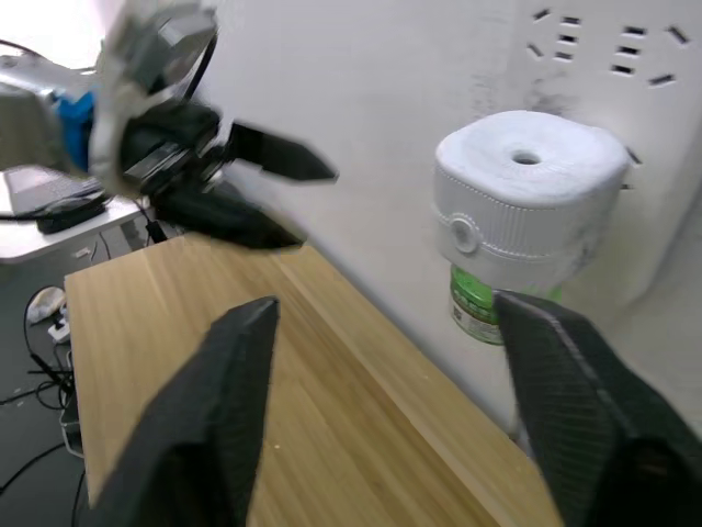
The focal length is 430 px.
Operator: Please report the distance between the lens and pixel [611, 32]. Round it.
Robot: 15 cm, roughly.
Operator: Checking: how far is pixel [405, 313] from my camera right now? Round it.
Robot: 46 cm, roughly.
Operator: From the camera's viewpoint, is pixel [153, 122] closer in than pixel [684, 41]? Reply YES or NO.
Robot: NO.
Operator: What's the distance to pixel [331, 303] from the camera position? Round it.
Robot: I'd estimate 48 cm.
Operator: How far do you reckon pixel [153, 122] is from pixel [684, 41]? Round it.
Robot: roughly 23 cm
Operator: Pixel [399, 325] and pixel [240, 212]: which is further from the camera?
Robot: Probably pixel [399, 325].
